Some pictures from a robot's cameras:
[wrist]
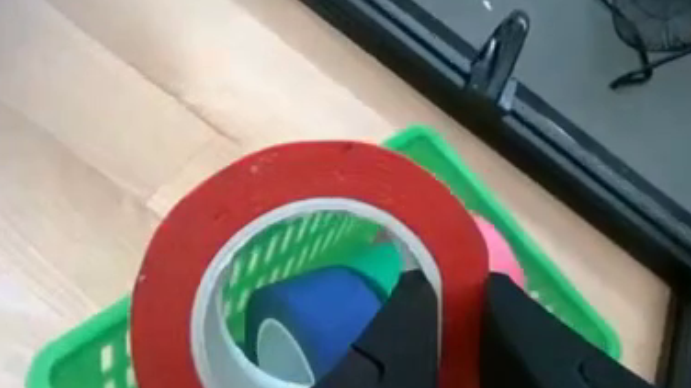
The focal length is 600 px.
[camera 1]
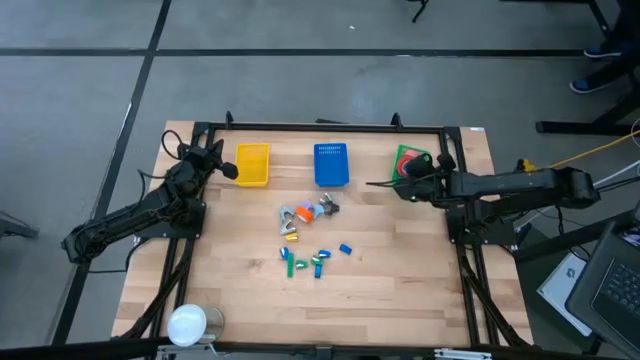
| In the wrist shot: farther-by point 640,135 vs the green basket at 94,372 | 65.9 in. |
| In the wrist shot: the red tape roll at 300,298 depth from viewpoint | 6.5 in. |
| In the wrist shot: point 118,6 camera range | 10.8 in. |
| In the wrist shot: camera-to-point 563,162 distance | 12.2 in. |
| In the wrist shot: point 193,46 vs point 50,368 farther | Point 193,46. |
